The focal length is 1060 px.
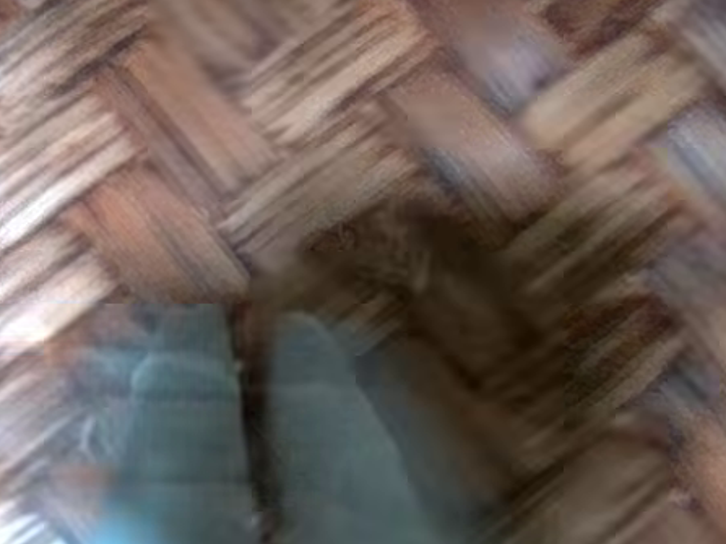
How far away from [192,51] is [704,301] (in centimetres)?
8.1

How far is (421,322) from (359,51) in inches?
1.61

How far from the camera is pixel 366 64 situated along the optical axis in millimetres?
159

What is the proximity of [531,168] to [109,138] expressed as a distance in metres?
0.060

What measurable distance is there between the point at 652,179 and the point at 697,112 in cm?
1.3

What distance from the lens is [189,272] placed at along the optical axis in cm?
14.6

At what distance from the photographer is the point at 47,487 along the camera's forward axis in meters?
0.135

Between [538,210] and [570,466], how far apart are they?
3.6cm

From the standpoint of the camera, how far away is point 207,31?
0.157m

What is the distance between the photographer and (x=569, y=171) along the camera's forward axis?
16.1 centimetres

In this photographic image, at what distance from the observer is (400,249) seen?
0.500 feet

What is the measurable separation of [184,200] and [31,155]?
2.3 cm

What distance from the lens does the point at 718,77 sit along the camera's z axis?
0.557ft

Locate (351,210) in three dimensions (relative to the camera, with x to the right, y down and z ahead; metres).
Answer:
(-0.002, -0.008, 0.153)

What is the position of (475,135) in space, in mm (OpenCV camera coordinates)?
(15, -19, 159)

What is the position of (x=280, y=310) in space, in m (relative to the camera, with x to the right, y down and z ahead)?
(-0.012, 0.005, 0.146)

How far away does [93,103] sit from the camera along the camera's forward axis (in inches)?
5.94

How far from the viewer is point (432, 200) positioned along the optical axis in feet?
0.509
